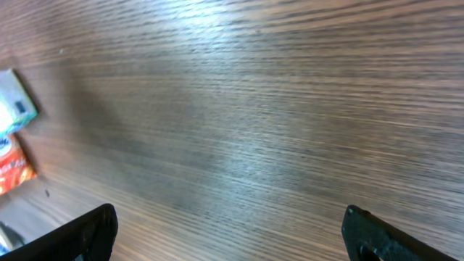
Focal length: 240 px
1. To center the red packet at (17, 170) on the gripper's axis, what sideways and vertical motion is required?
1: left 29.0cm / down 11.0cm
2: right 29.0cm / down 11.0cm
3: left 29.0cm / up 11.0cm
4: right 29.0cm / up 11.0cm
1: left 29.0cm / down 11.0cm
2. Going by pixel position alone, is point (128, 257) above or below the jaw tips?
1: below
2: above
1: below
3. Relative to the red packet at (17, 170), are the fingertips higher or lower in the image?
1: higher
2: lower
2: lower
